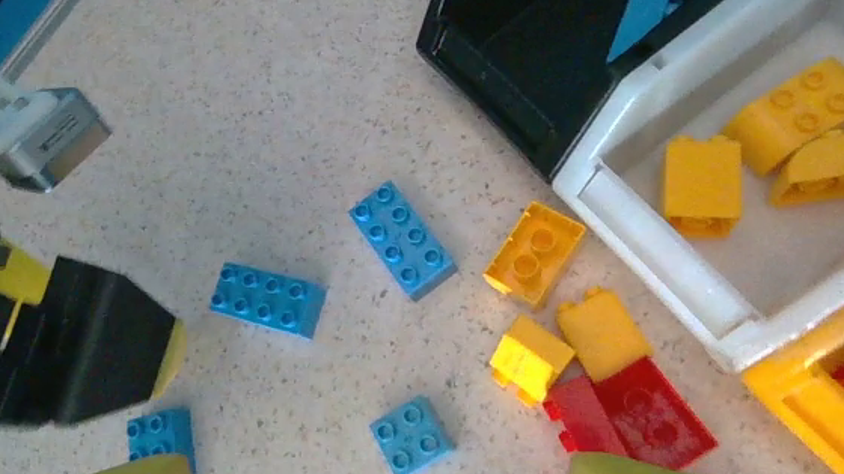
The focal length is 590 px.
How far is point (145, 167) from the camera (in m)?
0.430
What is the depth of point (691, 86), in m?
0.274
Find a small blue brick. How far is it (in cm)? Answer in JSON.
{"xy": [412, 437], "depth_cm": 29.7}
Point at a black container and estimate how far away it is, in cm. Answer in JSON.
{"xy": [547, 17], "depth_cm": 35.8}
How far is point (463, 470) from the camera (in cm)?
30.4
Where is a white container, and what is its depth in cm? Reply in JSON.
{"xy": [745, 259], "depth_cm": 28.7}
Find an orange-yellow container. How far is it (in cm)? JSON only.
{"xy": [805, 401], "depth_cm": 23.2}
